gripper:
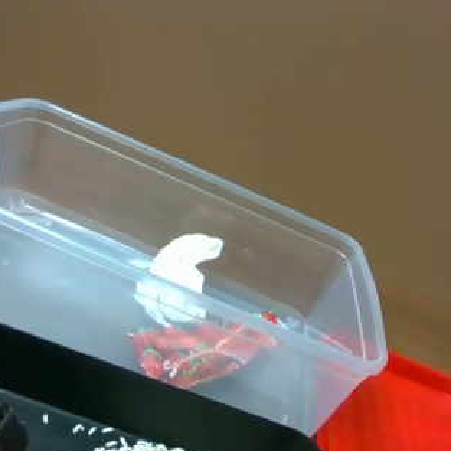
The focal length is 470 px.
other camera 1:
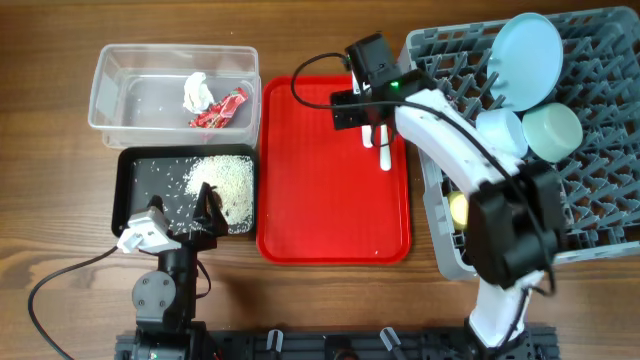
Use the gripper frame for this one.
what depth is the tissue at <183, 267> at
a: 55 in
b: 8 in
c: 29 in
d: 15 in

d

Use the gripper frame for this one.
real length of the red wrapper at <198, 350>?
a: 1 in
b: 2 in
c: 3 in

c

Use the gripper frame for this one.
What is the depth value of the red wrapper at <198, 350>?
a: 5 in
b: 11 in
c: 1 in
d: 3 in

b

